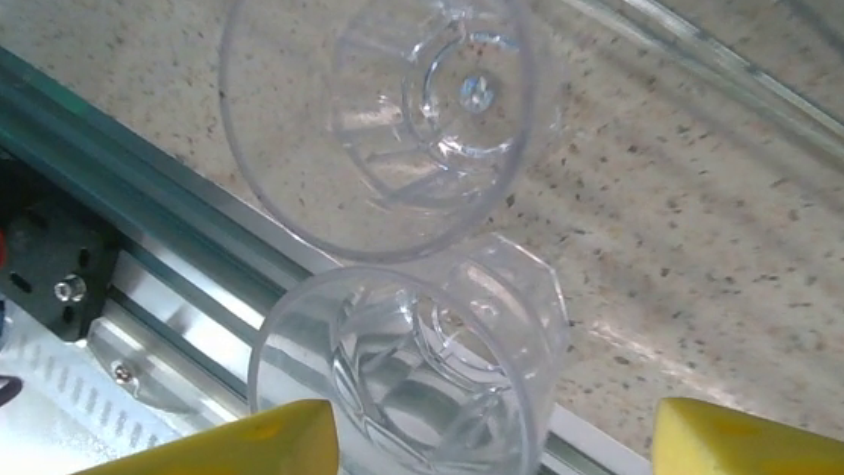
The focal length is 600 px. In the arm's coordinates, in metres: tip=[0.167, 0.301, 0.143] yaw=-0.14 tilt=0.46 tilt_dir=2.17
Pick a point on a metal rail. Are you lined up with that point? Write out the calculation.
Metal rail: at (141, 287)
Going straight down, the gripper lands at: (607, 259)
Error right in the picture ≈ -0.230 m
Error up in the picture ≈ -0.027 m
Picture right, in the arm's axes = (cos(yaw), sin(yaw)) = (cos(-0.14), sin(-0.14)) = (0.990, -0.140)
Picture up, in the arm's axes = (-sin(yaw), cos(yaw)) = (0.140, 0.990)
Move = error right · picture right + error up · picture up = -0.230 · (0.990, -0.140) + (-0.027) · (0.140, 0.990) = (-0.231, 0.005) m
New position = tip + move = (0.167, 0.301) + (-0.231, 0.005) = (-0.064, 0.306) m
Distance to move = √((-0.231)² + 0.005²) = 0.231 m
Lined up (within 0.02 m)? 0.231 ≥ 0.02, so no
